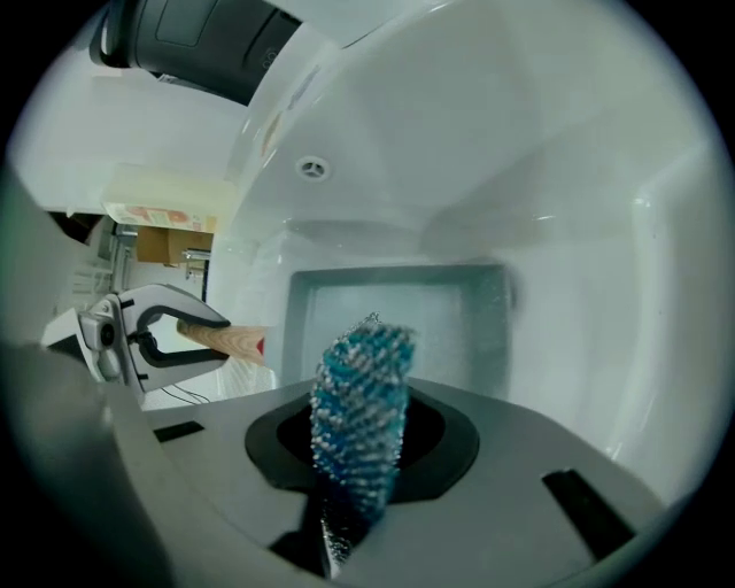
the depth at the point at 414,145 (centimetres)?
8.1cm
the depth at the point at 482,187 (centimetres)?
9.7cm
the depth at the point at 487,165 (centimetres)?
8.0cm
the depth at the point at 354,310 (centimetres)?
17.6cm
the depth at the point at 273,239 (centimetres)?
21.3cm
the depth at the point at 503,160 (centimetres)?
7.2cm
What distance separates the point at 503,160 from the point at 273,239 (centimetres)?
25.1cm
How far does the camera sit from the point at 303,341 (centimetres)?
17.4cm
